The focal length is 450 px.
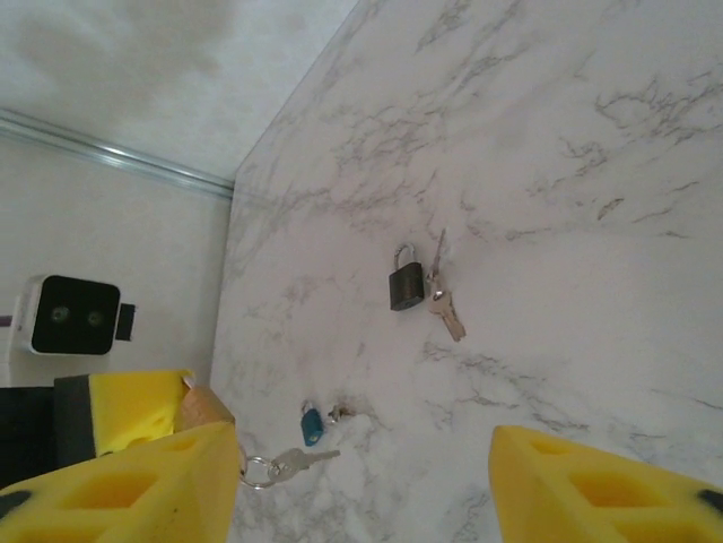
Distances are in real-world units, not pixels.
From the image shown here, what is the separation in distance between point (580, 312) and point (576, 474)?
0.552 ft

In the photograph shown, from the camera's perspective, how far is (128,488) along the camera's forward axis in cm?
7.2

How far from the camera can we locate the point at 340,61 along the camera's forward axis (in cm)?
54.7

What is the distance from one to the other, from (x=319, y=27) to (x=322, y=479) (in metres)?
0.535

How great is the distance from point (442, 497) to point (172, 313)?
2.235 feet

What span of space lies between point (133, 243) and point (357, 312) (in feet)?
1.964

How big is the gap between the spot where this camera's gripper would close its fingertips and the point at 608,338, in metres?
0.160

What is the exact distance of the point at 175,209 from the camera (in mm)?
881

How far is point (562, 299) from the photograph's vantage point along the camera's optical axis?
230 millimetres

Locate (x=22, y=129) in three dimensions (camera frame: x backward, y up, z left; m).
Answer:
(-0.742, 0.245, 0.572)

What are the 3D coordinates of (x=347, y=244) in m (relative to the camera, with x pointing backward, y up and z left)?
(-0.438, 0.030, 0.014)

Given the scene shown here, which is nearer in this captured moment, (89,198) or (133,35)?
(133,35)

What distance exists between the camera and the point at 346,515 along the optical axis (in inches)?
13.73

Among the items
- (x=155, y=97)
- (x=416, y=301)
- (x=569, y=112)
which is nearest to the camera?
(x=569, y=112)

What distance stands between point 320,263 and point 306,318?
6.1cm

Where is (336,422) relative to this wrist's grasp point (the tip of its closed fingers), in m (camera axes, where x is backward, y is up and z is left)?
(-0.295, -0.093, 0.023)

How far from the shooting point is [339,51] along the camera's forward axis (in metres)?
0.557

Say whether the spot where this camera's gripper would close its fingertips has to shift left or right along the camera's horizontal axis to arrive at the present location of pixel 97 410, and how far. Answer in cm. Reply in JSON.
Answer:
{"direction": "left", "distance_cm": 10.8}

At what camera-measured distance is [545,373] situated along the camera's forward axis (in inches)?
9.04

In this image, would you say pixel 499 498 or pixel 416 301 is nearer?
pixel 499 498

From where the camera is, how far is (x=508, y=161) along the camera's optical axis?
0.920 feet

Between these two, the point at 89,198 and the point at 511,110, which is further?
the point at 89,198

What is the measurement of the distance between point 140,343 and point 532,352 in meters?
0.722

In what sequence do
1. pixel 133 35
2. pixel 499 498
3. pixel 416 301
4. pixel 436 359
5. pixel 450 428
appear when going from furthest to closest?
1. pixel 133 35
2. pixel 416 301
3. pixel 436 359
4. pixel 450 428
5. pixel 499 498

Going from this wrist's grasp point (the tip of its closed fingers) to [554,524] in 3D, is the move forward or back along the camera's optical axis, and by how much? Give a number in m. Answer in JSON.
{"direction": "back", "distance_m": 0.029}

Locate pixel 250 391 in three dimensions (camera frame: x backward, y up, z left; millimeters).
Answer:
(-581, -152, 145)

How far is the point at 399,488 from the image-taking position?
0.304m
